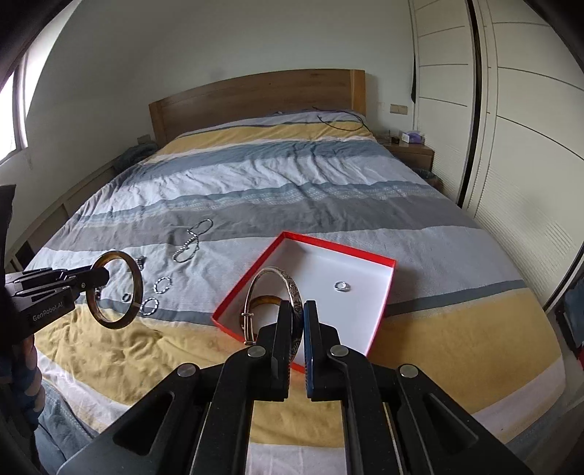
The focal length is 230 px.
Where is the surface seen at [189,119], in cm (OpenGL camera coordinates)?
(-91.3, 110.6, -153.0)

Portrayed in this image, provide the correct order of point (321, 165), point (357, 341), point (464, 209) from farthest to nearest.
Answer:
point (464, 209), point (321, 165), point (357, 341)

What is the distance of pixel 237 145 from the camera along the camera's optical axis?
121.5 centimetres

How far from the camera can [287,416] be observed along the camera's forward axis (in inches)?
8.11

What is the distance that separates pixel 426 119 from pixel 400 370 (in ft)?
6.624

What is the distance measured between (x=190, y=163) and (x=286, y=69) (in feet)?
3.665

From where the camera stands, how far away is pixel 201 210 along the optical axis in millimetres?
590

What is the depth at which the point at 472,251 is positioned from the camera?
1.218 ft

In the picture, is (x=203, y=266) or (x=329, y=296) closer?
(x=329, y=296)

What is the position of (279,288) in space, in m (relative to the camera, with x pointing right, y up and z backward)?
(-0.028, -0.063, -0.355)

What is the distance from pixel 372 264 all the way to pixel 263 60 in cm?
182.3

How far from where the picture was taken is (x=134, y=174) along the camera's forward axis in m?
1.116

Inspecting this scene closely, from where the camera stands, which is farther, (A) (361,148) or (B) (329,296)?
(A) (361,148)

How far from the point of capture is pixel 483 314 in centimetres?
25.9

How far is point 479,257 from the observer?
35.7cm

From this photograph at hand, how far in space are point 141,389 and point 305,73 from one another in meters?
1.943

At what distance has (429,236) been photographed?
0.417 metres

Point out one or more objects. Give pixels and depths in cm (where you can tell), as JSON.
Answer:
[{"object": "small ring", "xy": [342, 286]}, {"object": "headboard", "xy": [256, 99], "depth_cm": 147.2}, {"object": "red box", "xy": [252, 270]}, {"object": "polished silver metal bangle", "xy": [292, 289]}]
